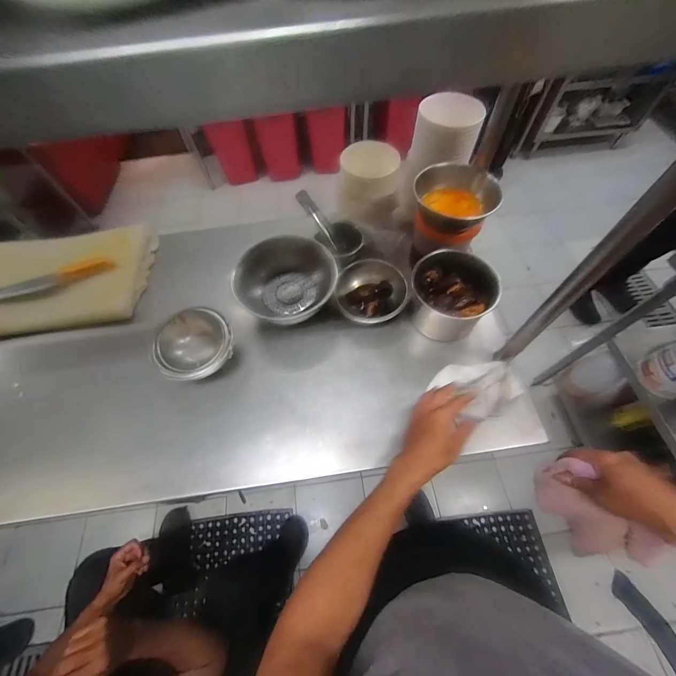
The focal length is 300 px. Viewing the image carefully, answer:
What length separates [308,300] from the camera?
730mm

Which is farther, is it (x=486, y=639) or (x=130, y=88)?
(x=130, y=88)

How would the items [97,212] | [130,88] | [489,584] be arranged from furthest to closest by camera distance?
1. [97,212]
2. [130,88]
3. [489,584]

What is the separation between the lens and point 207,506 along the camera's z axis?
1.29 metres

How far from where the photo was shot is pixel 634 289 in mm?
1744

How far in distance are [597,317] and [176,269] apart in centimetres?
193.8

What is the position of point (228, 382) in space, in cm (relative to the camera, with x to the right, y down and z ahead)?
(-24.2, 9.8, 66.7)

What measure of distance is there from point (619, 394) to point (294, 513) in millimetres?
1374

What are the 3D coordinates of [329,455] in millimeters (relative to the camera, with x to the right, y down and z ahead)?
(-16, 224, 575)

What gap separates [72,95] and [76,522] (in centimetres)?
179.6

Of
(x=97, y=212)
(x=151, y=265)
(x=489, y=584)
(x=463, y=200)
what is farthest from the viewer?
(x=97, y=212)

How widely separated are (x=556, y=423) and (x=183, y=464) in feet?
5.14

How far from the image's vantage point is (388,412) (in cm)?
60.5

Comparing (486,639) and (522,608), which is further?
(522,608)

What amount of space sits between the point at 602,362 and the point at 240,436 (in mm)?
1364

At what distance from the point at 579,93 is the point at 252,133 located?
6.968 feet

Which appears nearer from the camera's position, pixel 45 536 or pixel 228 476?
pixel 228 476

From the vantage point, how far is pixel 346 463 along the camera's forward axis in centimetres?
56.8

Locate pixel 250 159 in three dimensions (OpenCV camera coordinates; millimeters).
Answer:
(-633, -1294, 2182)

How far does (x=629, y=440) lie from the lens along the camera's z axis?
116.2 centimetres

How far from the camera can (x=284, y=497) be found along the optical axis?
4.326 ft

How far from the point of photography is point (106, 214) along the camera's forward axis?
215.3cm

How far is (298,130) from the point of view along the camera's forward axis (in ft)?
6.56
